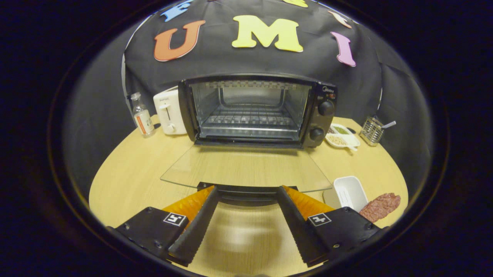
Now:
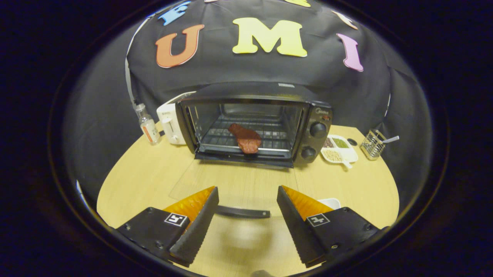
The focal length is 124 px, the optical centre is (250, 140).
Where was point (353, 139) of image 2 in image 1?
[351, 128]
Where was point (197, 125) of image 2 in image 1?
[199, 107]
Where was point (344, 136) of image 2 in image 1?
[343, 125]
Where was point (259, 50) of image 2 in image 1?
[257, 45]
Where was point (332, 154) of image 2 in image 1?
[336, 139]
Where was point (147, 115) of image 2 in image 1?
[142, 105]
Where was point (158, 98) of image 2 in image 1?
[152, 91]
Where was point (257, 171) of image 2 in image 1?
[265, 156]
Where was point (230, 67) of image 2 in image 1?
[228, 60]
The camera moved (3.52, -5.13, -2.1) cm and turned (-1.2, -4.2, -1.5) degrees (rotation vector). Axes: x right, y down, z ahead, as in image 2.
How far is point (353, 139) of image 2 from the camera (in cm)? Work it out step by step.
Match in image 1: (351, 128)
Lens distortion: too large to triangulate
Depth by eye ≈ 40.0 cm
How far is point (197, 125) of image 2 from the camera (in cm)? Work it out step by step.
Match in image 1: (199, 107)
Lens distortion: too large to triangulate
Depth by eye ≈ 30.0 cm
